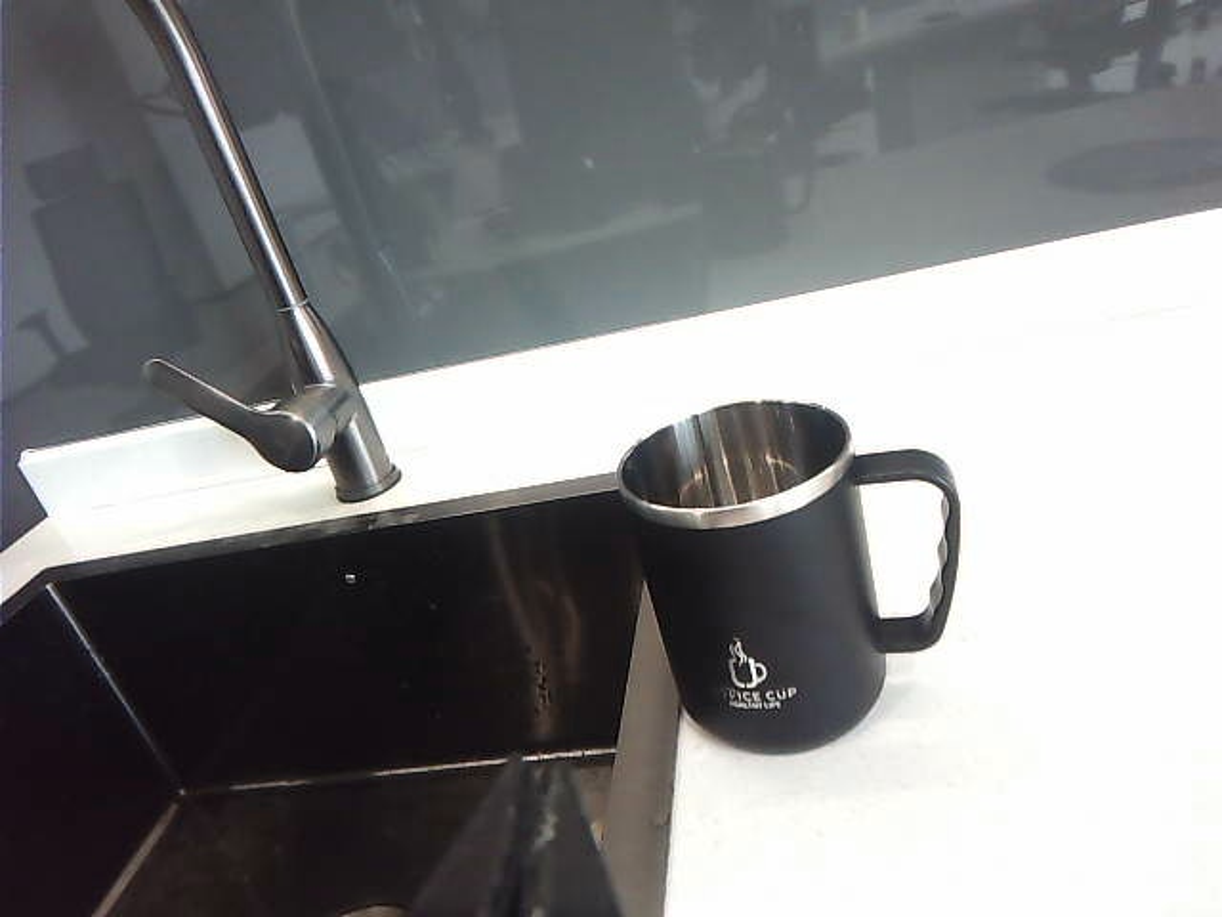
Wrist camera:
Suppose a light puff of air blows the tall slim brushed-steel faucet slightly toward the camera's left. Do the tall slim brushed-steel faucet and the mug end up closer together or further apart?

further apart

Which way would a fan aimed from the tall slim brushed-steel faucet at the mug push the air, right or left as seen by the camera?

right

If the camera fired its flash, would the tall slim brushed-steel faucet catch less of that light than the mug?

yes

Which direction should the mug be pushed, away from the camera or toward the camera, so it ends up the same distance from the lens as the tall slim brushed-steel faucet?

away from the camera

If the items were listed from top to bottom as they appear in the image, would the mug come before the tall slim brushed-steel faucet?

no

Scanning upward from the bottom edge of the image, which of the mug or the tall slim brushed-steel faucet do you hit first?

the mug

